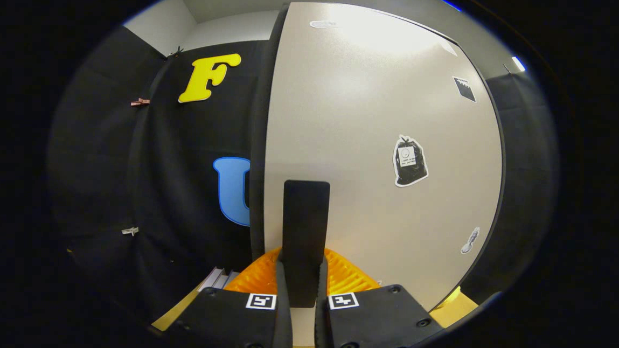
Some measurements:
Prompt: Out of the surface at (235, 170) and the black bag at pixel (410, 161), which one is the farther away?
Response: The surface at (235, 170).

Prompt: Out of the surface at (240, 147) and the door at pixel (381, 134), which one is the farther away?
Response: The surface at (240, 147).

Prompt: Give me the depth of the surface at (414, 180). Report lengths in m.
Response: Approximately 0.142 meters.

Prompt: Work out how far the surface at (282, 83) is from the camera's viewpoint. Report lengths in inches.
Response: Approximately 5.6 inches.

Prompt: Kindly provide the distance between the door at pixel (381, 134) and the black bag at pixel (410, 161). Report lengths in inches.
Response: Approximately 1.6 inches.

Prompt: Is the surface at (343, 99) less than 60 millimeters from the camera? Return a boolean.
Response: False

